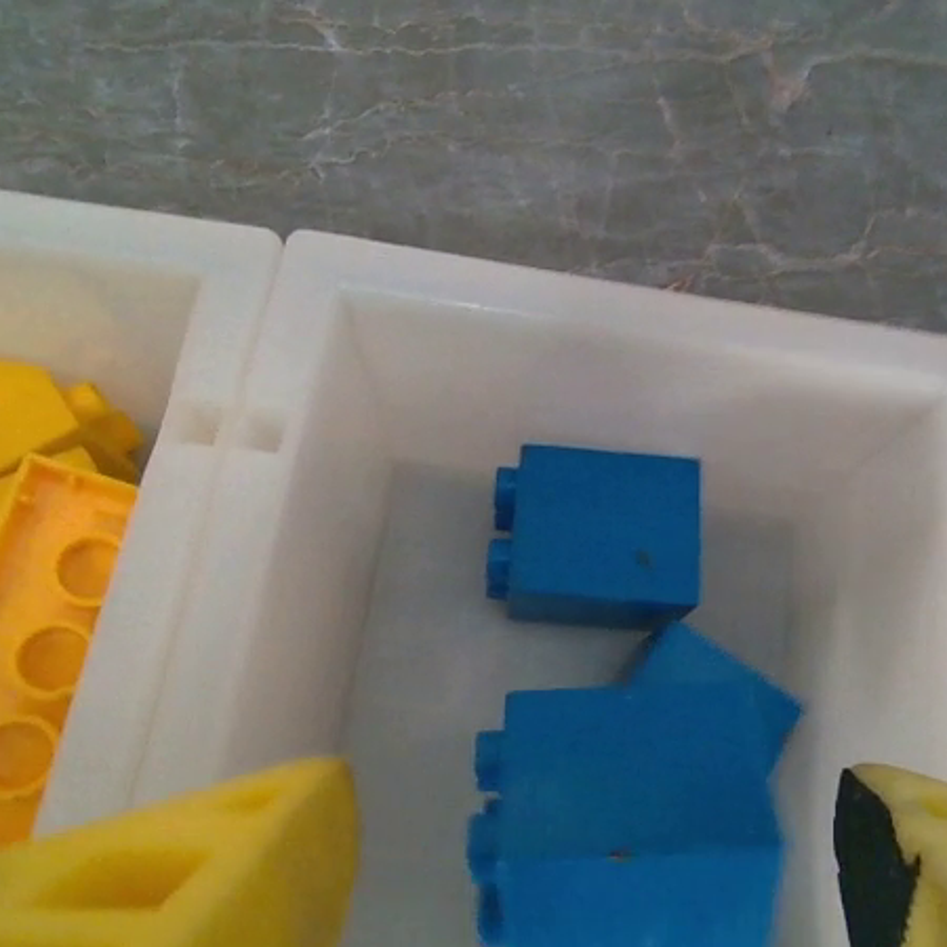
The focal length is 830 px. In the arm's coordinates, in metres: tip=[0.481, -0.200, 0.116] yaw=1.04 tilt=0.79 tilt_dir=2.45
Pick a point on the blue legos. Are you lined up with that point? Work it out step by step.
Blue legos: pixel (632, 863)
Spot straight below the gripper: (566, 808)
Error right in the picture ≈ 0.008 m
Error up in the picture ≈ -0.007 m
Picture right, in the arm's axes = (cos(yaw), sin(yaw)) = (cos(1.04), sin(1.04)) = (0.506, 0.862)
Picture up, in the arm's axes = (-sin(yaw), cos(yaw)) = (-0.862, 0.506)
Move = error right × picture right + error up × picture up = 0.008 × (0.506, 0.862) + (-0.007) × (-0.862, 0.506) = (0.010, 0.003) m
Target = tip + move = (0.481, -0.200) + (0.010, 0.003) = (0.491, -0.197) m
Distance to move = √(0.010² + 0.003²) = 0.010 m
Lined up (within 0.02 m)? 0.010 < 0.02, so yes
